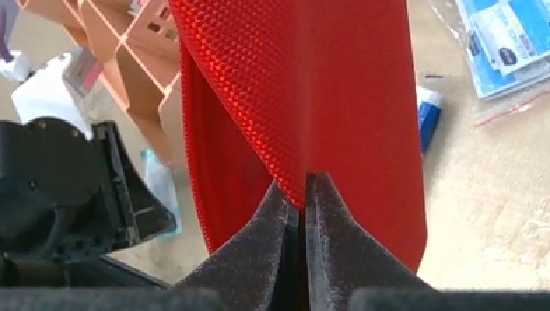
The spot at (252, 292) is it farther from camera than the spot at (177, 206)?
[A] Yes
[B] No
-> [B] No
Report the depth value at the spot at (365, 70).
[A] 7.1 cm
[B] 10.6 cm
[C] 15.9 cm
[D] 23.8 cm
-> [C] 15.9 cm
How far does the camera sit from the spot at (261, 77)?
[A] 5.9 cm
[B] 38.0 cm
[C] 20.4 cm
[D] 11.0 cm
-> [D] 11.0 cm
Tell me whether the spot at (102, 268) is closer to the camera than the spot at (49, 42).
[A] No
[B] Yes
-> [B] Yes
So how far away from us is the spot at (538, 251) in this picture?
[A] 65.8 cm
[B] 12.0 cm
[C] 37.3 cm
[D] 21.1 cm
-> [C] 37.3 cm
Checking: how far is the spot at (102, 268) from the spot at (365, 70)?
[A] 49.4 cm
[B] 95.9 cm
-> [A] 49.4 cm
